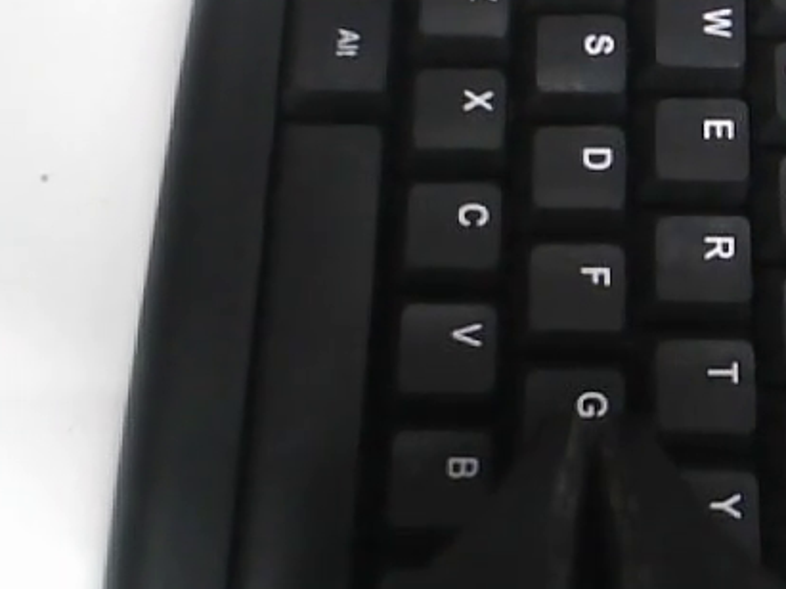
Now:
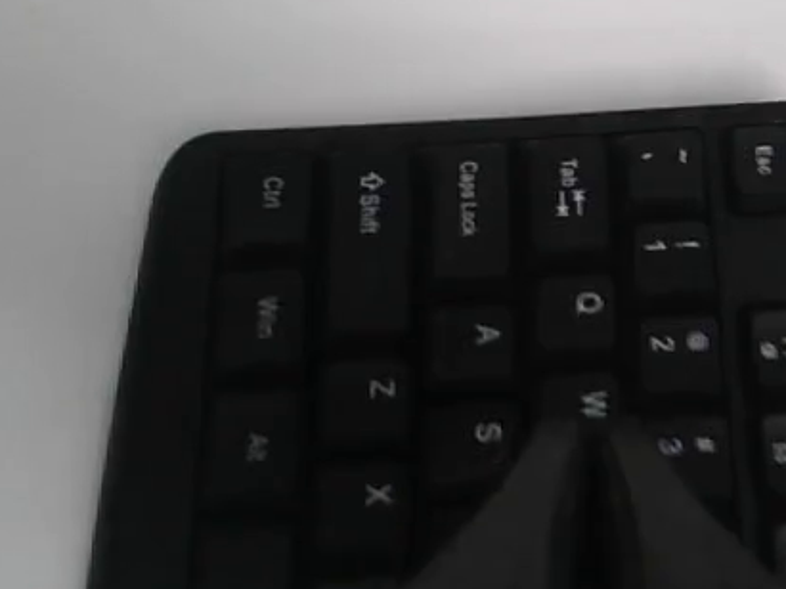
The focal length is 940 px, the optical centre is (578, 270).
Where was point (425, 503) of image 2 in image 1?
[523, 116]
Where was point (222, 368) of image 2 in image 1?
out of view
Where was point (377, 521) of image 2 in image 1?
[472, 124]
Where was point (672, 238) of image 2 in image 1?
out of view
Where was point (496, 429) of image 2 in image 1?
[607, 42]
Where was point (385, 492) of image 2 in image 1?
[481, 97]
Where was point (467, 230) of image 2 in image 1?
out of view
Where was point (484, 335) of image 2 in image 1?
out of view
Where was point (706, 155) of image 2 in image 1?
out of view
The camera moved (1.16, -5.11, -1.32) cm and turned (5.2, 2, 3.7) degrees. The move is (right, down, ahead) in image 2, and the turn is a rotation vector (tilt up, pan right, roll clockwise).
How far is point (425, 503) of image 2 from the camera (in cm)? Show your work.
Match in image 1: (523, 116)
Lens distortion: small
With the camera's turn undone = (523, 116) rotated by (-5.2, -2, -3.7) degrees = (484, 207)
Shift in y = 207 - 503 = -296 px
Pixels from centre = 207 - 270 = -63 px
Depth = (focal length · move down - pixels from centre · move ahead) / shift = (940 · (-5.11) - (-63) · (-1.32)) / (-296) = (-4803.4 - 83.16) / (-296) = -4886.56 / (-296) = 16.5 cm
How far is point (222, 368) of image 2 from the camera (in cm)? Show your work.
Match in image 1: out of view, so can't triangulate
Estimated depth ≈ 17.1 cm
